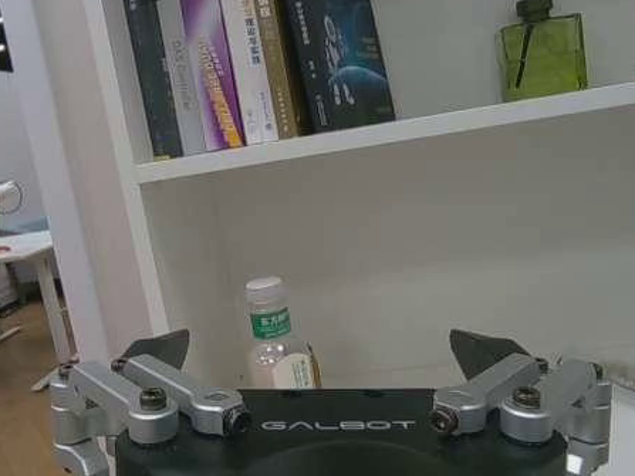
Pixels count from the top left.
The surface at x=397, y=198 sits 29.9 inches from the camera.
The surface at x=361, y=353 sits 31.9 inches from the camera.
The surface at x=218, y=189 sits 30.7 inches from the camera.
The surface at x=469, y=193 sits 29.5 inches from the camera.
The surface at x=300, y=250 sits 31.0 inches from the camera.
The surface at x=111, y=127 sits 19.4 inches from the camera.
